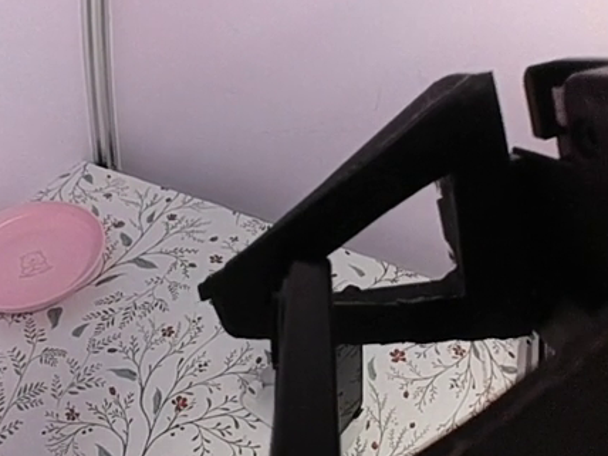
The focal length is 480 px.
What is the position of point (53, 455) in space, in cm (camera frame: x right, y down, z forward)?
(-22.5, 20.0, 36.0)

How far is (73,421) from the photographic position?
1.284 ft

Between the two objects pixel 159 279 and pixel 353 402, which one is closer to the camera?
pixel 353 402

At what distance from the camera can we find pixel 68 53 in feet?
2.030

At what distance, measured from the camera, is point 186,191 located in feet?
2.487

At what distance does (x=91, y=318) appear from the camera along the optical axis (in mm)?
491

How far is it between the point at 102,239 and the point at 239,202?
0.767 ft

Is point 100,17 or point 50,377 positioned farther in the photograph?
point 100,17

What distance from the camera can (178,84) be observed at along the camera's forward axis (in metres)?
0.656

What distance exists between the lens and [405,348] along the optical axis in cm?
51.7

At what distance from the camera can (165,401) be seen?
1.402 feet

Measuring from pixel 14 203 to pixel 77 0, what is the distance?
0.305 metres

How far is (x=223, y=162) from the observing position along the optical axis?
701 millimetres

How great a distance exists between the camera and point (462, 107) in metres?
0.101

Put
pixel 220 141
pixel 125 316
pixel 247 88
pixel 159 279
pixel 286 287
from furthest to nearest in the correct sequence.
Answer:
pixel 220 141 > pixel 247 88 > pixel 159 279 > pixel 125 316 > pixel 286 287

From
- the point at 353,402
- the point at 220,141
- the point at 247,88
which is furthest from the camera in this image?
the point at 220,141

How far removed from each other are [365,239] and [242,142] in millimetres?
218

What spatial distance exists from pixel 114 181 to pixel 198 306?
29.0cm

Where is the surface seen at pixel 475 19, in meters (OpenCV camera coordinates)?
(0.183, -0.227, 0.470)

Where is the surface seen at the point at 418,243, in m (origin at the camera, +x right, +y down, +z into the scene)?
(0.153, 0.020, 0.636)

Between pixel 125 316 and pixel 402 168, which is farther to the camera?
pixel 125 316

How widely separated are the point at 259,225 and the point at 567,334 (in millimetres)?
569

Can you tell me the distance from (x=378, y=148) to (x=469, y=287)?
0.042 meters
